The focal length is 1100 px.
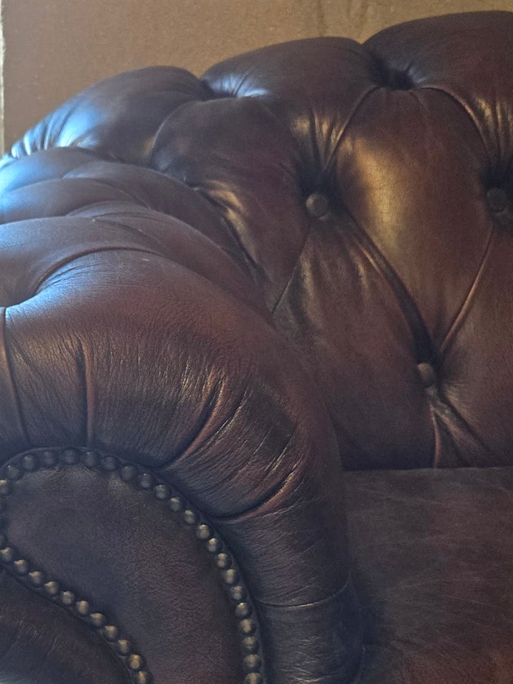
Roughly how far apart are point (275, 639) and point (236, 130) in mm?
674

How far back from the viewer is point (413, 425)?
1204 mm

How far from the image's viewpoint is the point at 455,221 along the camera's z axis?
49.3 inches

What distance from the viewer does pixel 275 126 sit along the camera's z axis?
4.10 feet

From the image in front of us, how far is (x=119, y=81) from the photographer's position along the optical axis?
1.33 metres

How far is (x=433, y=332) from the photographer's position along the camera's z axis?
1.24 metres

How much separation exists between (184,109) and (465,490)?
1.71 feet

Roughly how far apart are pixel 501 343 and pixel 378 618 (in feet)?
1.76

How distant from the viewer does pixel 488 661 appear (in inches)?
27.6

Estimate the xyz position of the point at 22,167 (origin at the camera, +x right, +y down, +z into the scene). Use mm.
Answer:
(-215, -159, 1026)

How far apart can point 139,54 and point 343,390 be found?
2.28 ft

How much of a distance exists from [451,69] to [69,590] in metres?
0.86

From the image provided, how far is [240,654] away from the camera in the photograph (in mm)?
695

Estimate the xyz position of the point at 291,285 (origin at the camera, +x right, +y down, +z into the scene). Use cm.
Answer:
(4, -6, 120)

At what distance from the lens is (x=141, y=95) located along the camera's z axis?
4.20 feet

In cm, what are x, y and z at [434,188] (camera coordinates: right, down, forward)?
(19, -16, 126)

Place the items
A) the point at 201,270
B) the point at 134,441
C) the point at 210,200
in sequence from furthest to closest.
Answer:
1. the point at 210,200
2. the point at 201,270
3. the point at 134,441

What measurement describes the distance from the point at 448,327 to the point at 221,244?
0.31 metres

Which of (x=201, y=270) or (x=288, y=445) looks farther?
(x=201, y=270)

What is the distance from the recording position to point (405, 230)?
1246 mm

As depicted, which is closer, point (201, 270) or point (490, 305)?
point (201, 270)

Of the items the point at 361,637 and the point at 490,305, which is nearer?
the point at 361,637

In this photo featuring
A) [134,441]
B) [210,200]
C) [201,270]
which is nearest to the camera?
[134,441]
